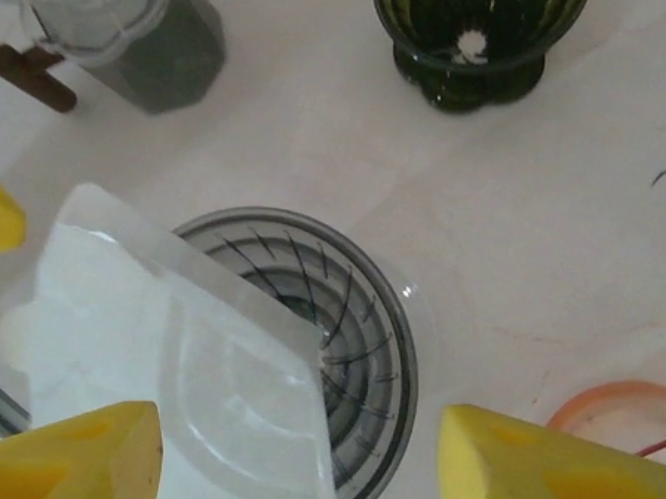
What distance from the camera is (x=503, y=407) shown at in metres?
0.343

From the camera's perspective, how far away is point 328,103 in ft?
1.255

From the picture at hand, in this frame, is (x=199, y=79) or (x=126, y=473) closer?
(x=126, y=473)

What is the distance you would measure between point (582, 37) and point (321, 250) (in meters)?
0.261

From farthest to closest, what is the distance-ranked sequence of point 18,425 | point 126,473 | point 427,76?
point 18,425, point 427,76, point 126,473

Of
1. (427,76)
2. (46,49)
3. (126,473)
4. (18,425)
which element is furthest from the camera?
(18,425)

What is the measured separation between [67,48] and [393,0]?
183 millimetres

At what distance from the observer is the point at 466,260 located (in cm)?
35.6

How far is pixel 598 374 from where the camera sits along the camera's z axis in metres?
0.336

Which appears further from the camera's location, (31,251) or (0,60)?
(31,251)

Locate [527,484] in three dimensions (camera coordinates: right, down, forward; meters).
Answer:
(0.022, 0.027, 0.069)

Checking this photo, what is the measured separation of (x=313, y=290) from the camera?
214 millimetres

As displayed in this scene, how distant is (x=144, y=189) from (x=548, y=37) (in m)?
0.271

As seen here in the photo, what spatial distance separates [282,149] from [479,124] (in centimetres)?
12.6

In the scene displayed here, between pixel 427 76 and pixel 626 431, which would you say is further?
pixel 427 76

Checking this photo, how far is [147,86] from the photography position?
1.170 feet

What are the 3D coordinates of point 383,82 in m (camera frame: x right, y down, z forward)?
(0.033, -0.109, 0.377)

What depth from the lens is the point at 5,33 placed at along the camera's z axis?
17.34 inches

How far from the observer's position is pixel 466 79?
35.2cm

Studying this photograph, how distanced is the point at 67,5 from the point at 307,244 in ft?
0.686

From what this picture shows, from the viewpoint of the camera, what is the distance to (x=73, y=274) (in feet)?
0.546

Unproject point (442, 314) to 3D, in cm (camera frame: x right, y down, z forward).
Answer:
(6.5, 3.8, 35.5)

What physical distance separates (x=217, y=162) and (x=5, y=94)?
193 millimetres
